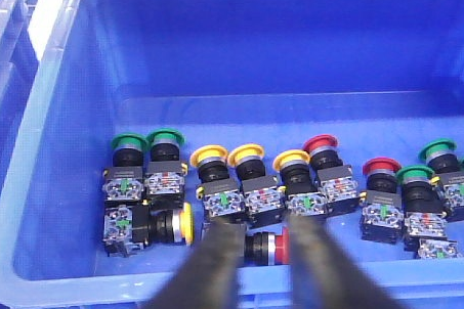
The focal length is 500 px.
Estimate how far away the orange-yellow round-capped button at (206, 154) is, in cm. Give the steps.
True size ≈ 3.6 cm
Edges: (190, 159), (225, 150)
Apparent size = √((225 − 190)² + (159 − 150)²) = 36 px
Distance from the camera = focal length × true size ÷ apparent size = 500 × 3.6 ÷ 36 = 50.0 cm
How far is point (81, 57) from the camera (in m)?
0.430
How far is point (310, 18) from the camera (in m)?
0.513
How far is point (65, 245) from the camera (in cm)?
36.0
